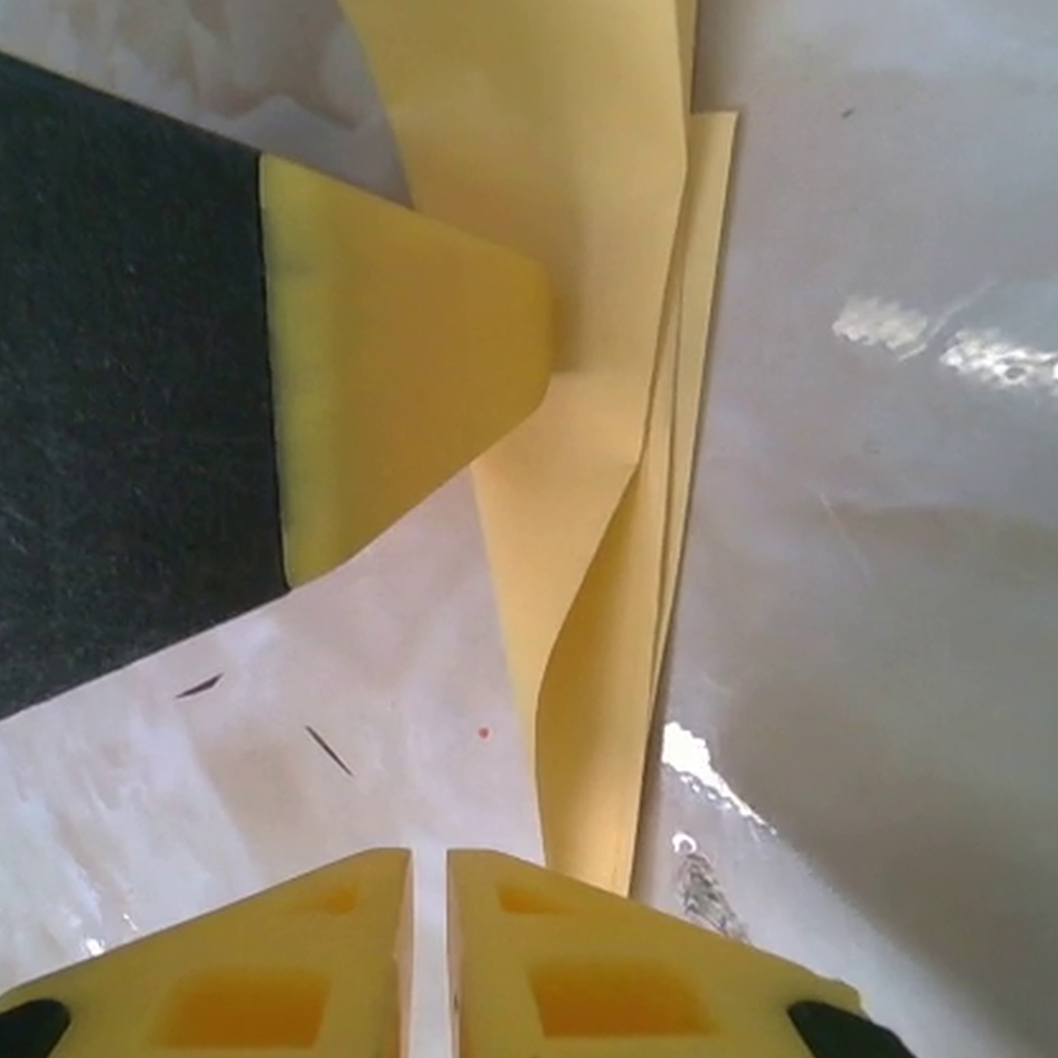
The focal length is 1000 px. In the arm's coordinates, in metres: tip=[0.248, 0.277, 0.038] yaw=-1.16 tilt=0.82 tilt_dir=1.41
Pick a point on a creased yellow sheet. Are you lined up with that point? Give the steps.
Creased yellow sheet: pixel (523, 26)
Where the gripper would land if lowered vertically: (597, 817)
Gap right in the picture ≈ -0.006 m
Gap up in the picture ≈ 0.089 m
Picture right, in the arm's axes = (cos(yaw), sin(yaw)) = (cos(-1.16), sin(-1.16)) = (0.399, -0.917)
Picture up, in the arm's axes = (-sin(yaw), cos(yaw)) = (0.917, 0.399)
Move = gap right × picture right + gap up × picture up = -0.006 × (0.399, -0.917) + 0.089 × (0.917, 0.399) = (0.079, 0.041) m
Target = tip + move = (0.248, 0.277) + (0.079, 0.041) = (0.327, 0.318) m
Length of the move = √(0.079² + 0.041²) = 0.089 m
Lined up (within 0.02 m)? 0.089 ≥ 0.02, so no
